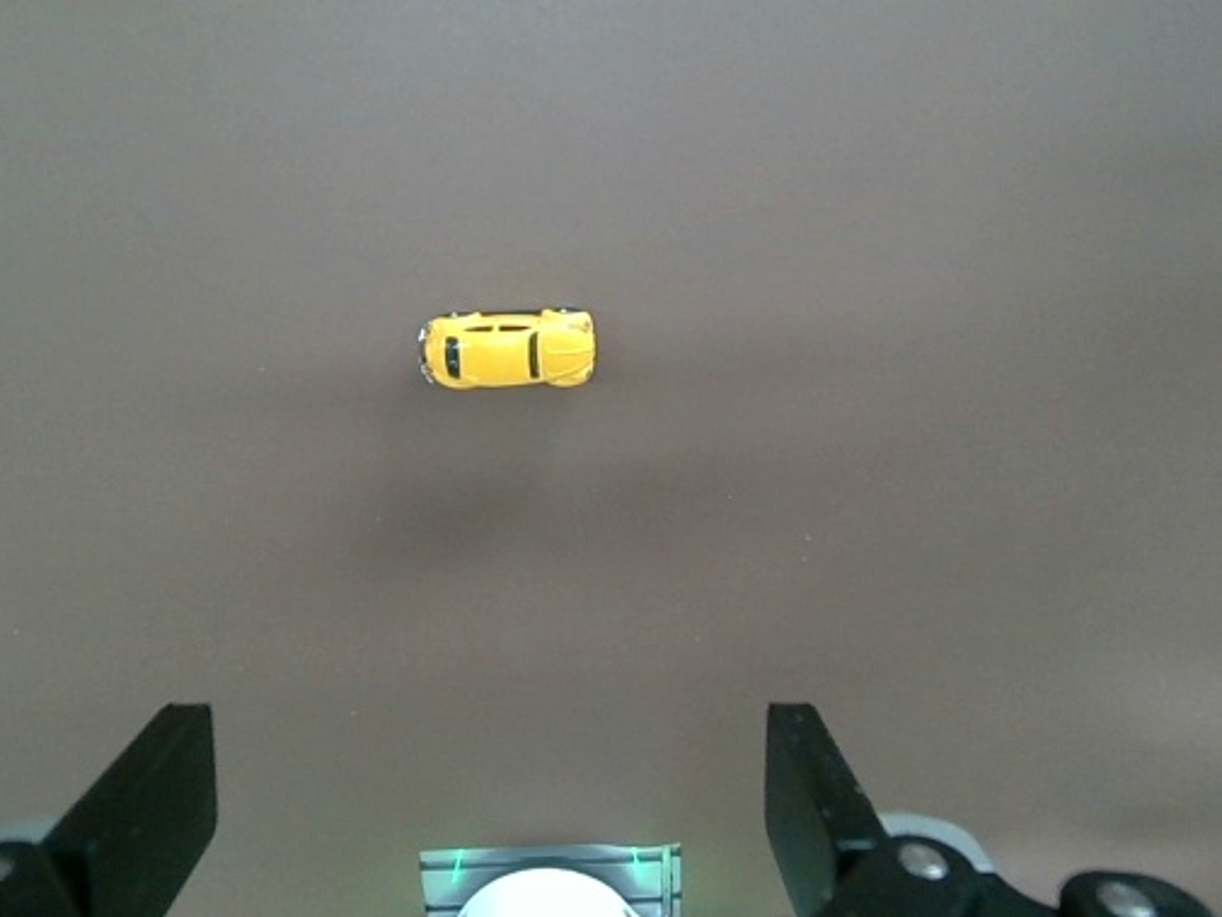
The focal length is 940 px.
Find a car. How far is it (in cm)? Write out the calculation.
Pixel: (504, 347)
Endpoints: (422, 351), (596, 346)
Apparent span = sqrt((596 - 422)^2 + (351 - 346)^2) = 174 px
True span: about 10.8 cm
Distance = focal length * true span / apparent span = 940 * 10.8 / 174 = 58.3 cm
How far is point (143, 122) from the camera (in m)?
0.572
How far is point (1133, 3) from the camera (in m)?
0.552
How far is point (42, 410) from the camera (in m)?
0.616
